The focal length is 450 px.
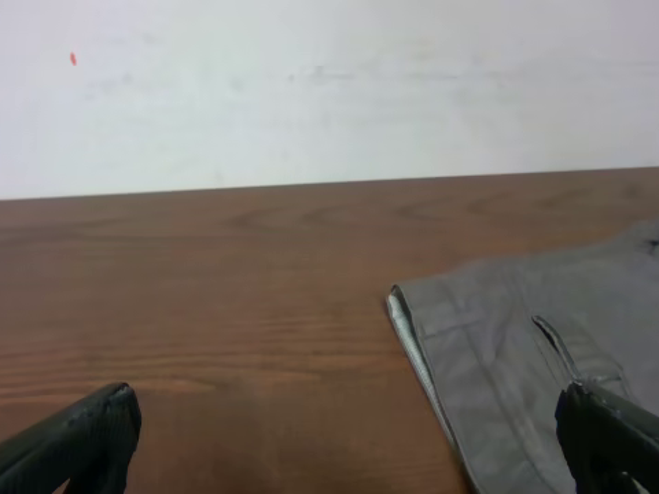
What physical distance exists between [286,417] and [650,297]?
0.304m

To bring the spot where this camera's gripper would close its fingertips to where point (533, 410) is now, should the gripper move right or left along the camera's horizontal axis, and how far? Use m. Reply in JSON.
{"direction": "right", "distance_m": 0.121}

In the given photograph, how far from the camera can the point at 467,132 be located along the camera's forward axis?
2.004 feet

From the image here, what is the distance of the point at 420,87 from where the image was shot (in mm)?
573

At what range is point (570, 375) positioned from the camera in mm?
284

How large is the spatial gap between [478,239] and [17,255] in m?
0.485

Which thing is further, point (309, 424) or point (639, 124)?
point (639, 124)

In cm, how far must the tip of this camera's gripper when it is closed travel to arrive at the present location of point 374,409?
21.7

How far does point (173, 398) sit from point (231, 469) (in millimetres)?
72

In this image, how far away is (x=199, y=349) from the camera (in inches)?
13.68

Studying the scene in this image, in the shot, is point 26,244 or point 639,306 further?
point 26,244

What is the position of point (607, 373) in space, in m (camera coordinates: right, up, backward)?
(0.182, -0.083, -0.282)

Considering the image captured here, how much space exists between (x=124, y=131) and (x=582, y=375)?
1.802ft

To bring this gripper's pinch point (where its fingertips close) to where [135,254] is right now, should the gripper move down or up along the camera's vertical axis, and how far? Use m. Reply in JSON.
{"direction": "up", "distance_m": 0.026}

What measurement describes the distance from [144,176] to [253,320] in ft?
1.035

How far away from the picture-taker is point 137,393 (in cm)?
31.2

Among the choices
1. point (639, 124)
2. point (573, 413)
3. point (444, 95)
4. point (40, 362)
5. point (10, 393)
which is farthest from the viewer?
point (639, 124)

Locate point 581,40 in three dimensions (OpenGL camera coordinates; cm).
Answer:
(33.1, 27.2, -56.6)

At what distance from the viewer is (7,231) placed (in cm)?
51.3

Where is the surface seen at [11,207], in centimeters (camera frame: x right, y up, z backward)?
(-39.1, 4.8, -56.4)

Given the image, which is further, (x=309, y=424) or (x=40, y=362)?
(x=40, y=362)

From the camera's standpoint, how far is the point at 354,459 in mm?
266

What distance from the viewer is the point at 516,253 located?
1.522 ft

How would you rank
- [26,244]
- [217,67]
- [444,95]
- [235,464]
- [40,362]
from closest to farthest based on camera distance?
[235,464]
[40,362]
[26,244]
[217,67]
[444,95]

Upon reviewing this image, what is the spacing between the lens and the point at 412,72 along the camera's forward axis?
1.843 feet

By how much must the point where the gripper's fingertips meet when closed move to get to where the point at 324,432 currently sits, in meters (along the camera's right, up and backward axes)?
(-0.007, -0.084, -0.187)

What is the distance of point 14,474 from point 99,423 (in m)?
0.020
